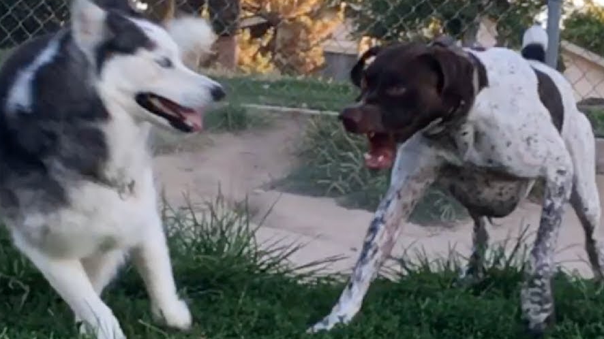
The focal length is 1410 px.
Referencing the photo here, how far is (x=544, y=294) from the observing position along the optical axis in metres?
4.56

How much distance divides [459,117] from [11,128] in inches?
54.1

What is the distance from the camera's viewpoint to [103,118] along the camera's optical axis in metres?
3.91

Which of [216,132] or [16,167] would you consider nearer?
[16,167]

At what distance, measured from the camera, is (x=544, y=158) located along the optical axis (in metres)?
4.55

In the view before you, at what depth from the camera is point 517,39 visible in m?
13.6

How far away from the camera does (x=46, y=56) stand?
13.3 ft

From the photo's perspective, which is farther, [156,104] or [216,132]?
[216,132]

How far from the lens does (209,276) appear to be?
502 cm

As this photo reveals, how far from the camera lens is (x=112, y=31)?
3923 mm

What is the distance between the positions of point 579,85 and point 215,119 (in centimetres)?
538

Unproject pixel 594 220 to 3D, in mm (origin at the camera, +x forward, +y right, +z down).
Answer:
(5296, 1094, 190)

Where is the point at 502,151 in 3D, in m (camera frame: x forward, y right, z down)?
(4.49, 0.63, -0.06)

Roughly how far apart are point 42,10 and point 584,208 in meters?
9.17

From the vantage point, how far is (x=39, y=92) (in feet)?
13.0

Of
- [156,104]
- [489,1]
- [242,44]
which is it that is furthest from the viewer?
[242,44]

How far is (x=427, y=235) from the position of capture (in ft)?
22.3

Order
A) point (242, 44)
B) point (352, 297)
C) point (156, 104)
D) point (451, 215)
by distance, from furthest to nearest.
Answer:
1. point (242, 44)
2. point (451, 215)
3. point (352, 297)
4. point (156, 104)

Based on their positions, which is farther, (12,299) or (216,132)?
(216,132)

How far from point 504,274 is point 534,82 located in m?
0.93

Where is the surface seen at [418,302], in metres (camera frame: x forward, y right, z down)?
(4.86, 0.40, 0.46)

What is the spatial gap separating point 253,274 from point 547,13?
295cm

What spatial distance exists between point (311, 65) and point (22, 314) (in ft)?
84.4
